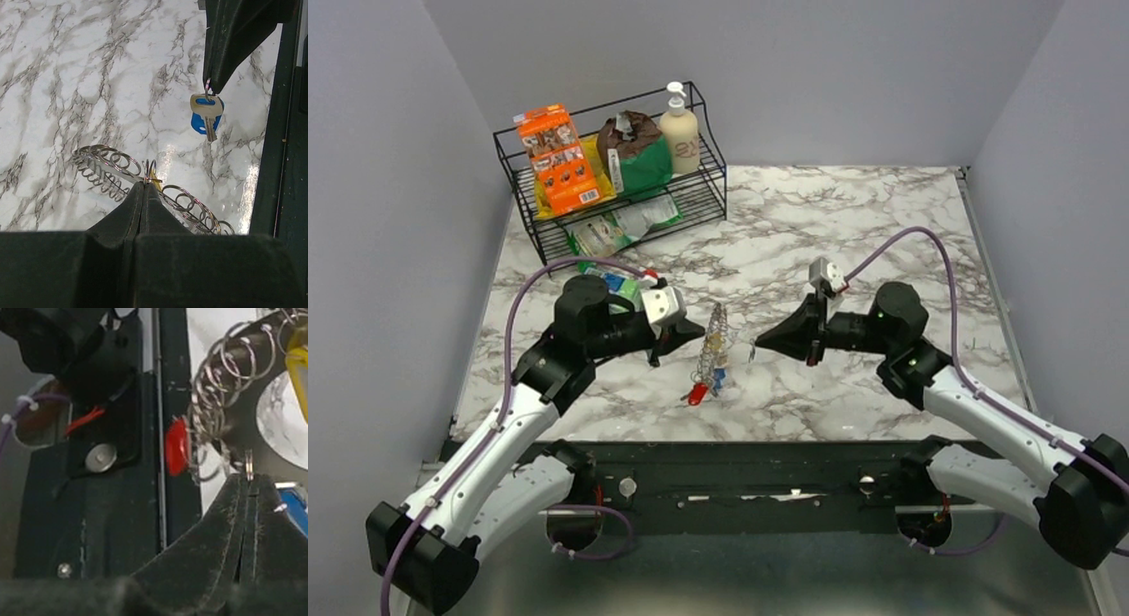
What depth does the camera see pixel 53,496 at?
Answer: about 510 mm
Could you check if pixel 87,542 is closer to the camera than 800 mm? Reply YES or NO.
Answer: YES
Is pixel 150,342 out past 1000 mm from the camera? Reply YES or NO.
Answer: NO
